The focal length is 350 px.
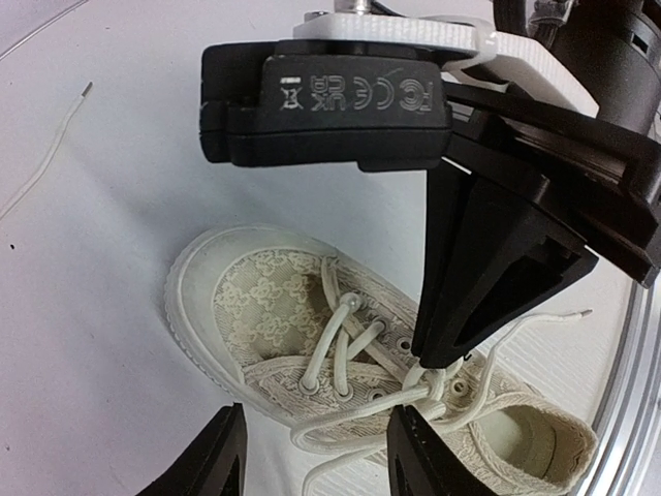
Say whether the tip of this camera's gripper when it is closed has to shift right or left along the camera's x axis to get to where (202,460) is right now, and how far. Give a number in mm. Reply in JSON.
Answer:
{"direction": "left", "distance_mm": 26}

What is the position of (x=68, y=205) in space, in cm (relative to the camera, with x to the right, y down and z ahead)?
(-18.4, -2.6, 21.0)

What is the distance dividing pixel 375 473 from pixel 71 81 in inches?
15.94

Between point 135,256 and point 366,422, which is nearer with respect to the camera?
point 366,422

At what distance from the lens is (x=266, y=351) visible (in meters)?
0.16

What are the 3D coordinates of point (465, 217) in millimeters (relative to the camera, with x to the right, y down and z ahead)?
(44, -7, 103)

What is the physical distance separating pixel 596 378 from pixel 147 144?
409 mm

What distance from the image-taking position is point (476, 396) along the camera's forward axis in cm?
13.6

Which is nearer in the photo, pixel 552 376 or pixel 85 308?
pixel 85 308

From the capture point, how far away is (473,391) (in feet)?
0.46

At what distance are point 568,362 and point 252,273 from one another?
24.8 cm

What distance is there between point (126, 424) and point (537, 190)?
226mm

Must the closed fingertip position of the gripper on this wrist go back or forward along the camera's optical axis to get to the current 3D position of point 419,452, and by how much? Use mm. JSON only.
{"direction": "back", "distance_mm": 26}

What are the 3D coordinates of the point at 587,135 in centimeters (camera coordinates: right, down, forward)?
(6.4, -2.5, 6.6)

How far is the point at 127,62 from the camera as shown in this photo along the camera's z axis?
0.882ft

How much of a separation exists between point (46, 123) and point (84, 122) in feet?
0.14

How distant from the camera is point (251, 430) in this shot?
17.7 centimetres

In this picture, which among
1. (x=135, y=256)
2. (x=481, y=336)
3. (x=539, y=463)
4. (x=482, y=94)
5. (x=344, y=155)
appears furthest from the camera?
(x=135, y=256)

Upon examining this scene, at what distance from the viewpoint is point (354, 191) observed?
246 millimetres

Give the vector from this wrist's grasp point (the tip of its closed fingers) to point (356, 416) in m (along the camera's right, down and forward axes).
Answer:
(0.014, 0.021, 0.040)

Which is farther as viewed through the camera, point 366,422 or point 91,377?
point 91,377

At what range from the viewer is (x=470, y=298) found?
0.10m

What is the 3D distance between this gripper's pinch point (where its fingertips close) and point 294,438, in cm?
7.1

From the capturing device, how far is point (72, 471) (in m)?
0.15

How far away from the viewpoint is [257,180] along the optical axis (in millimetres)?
238

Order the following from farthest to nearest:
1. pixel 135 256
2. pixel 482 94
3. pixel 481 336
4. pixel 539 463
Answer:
pixel 135 256 > pixel 539 463 > pixel 481 336 > pixel 482 94

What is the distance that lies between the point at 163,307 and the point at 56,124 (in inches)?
7.82
